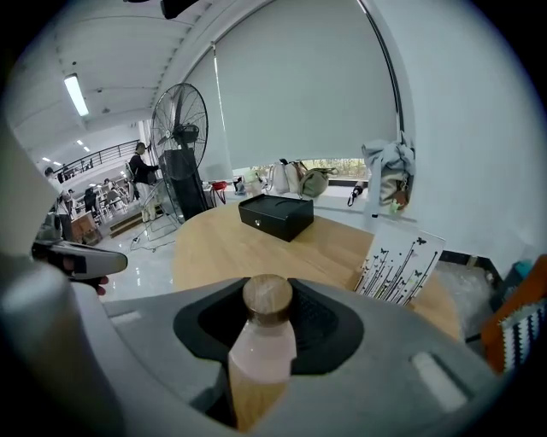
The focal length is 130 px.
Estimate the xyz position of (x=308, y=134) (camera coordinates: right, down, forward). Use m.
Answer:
(0.295, -0.682, 0.944)

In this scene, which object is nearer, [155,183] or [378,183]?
[378,183]

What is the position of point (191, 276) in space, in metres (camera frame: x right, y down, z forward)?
(-0.199, 0.146, 0.274)

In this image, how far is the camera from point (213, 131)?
1472 mm

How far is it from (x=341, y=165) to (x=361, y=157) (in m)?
0.212

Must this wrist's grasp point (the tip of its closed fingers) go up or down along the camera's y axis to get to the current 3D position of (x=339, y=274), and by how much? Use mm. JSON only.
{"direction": "down", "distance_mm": 61}

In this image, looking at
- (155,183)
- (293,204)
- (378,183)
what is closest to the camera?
(293,204)

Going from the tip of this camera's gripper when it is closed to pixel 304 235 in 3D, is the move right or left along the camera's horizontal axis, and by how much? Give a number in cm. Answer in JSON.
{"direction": "right", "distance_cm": 10.1}

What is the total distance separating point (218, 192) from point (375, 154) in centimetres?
169.8

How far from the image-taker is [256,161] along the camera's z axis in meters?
1.329

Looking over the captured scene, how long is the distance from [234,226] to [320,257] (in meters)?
0.333

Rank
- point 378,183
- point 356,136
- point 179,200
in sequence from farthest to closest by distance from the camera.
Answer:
point 179,200 → point 356,136 → point 378,183

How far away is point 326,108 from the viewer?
77.2 cm

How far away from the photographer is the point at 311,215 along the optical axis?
1.352 feet

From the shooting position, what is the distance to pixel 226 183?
1.766 metres

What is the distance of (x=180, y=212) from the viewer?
1.507m

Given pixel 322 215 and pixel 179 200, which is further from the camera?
pixel 179 200

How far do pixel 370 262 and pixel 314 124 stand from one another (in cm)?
110.3

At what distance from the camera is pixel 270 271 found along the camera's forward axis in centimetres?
26.6

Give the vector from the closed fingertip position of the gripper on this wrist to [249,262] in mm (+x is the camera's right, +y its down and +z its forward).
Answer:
(-47, 57, 193)

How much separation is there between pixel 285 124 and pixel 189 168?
885 millimetres

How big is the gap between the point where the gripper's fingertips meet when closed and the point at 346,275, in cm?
20.0

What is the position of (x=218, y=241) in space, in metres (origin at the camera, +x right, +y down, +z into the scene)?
(-0.178, 0.080, 0.406)

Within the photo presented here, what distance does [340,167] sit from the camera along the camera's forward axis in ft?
3.376

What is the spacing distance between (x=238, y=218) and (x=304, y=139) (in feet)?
2.917

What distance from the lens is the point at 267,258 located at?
305mm

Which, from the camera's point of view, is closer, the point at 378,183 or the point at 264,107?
the point at 378,183
